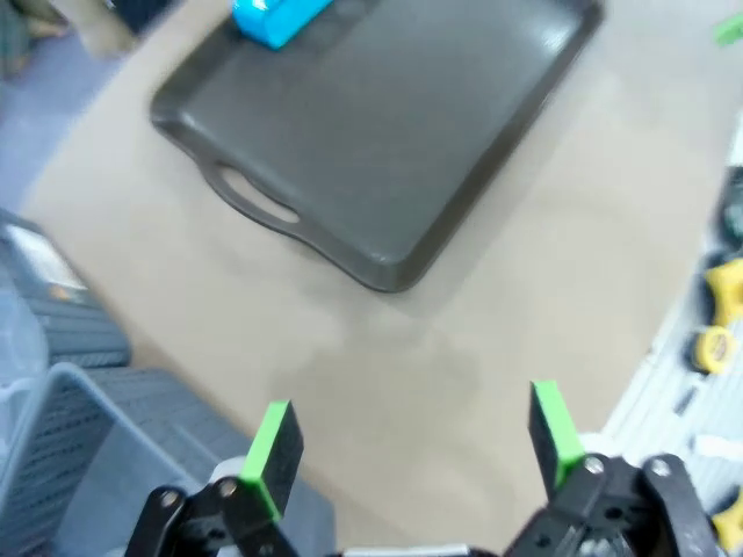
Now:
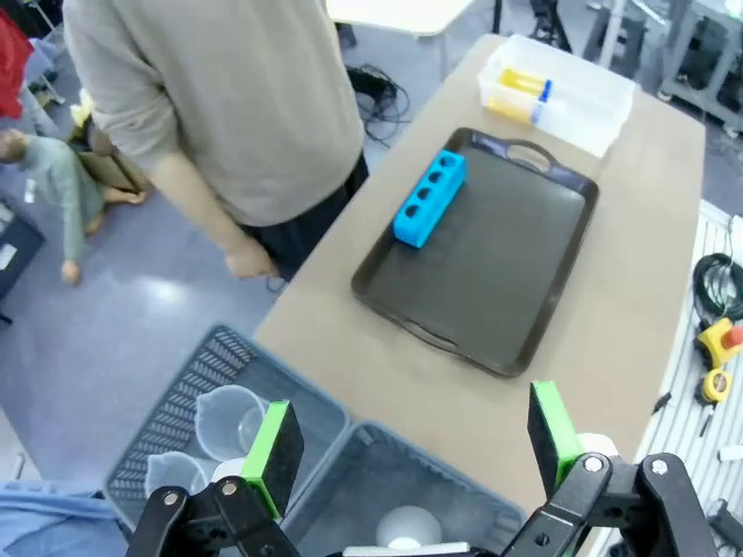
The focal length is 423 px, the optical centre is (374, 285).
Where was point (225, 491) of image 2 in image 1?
on the gripper
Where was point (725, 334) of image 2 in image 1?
[740, 283]
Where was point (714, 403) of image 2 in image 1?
[704, 373]
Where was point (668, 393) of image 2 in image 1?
[650, 346]
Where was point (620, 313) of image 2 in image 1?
[610, 211]
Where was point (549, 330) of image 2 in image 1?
[480, 212]
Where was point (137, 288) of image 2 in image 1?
[46, 125]
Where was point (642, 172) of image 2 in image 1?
[670, 17]
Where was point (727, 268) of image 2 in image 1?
out of view
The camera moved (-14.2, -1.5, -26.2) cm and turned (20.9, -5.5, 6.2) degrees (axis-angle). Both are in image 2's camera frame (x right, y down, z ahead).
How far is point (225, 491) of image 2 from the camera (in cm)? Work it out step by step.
Same point in image 1: it moves with the camera, so can't triangulate
Estimated depth: about 8.9 cm
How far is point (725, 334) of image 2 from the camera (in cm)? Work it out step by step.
Same point in image 1: (740, 283)
Lens distortion: too large to triangulate
Estimated depth: about 60.6 cm
